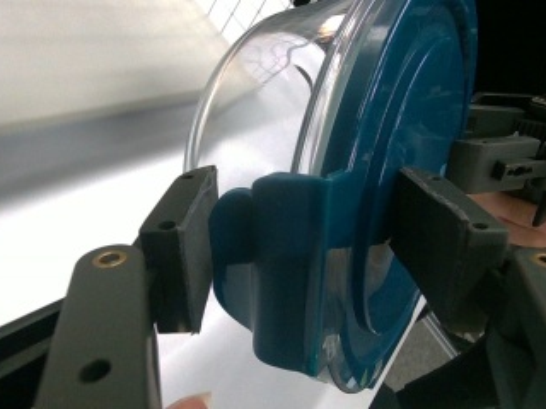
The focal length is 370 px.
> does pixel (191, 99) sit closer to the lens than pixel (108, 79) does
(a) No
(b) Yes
(a)
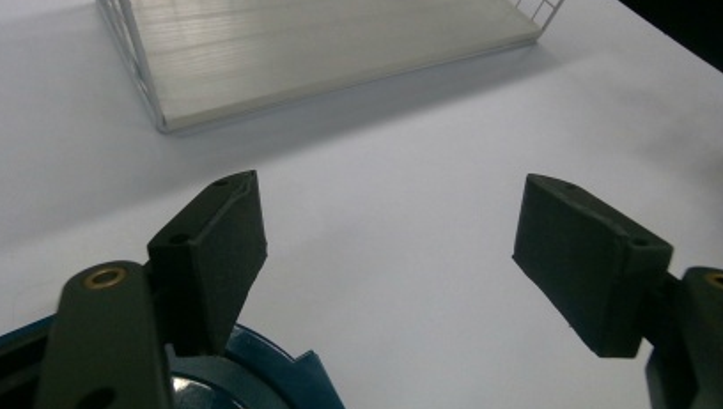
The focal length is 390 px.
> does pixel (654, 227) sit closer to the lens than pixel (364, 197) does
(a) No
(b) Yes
(a)
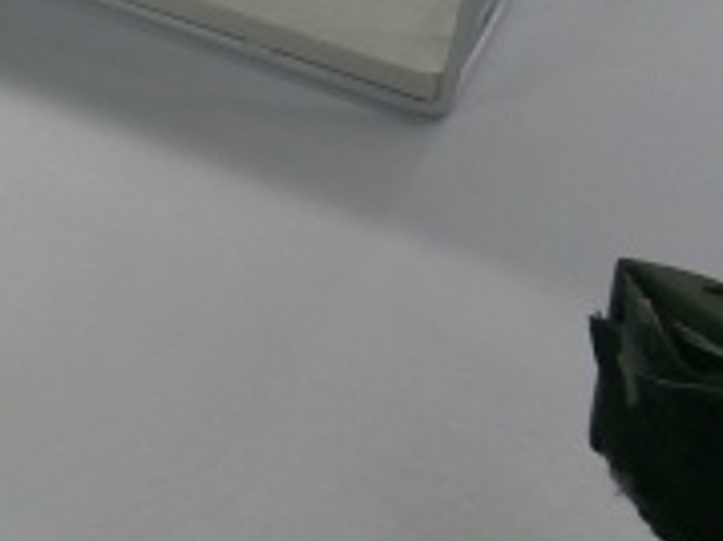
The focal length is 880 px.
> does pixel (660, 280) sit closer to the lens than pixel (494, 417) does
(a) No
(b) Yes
(b)
